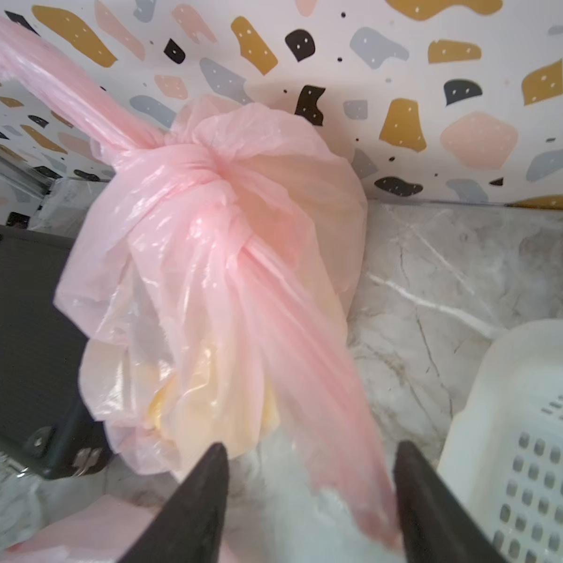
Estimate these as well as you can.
How far ahead of the fingertips is the black case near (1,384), measured along the gripper's pointing direction, in metres? Answer in a sentence. Only counting the approach direction, the black case is forward of the fingertip plane by 0.174 metres.
For the black case, what's the left/right correction for the gripper, in metres? Answer in a sentence. To line the gripper up with the black case, it needs to move 0.315 metres to the left.
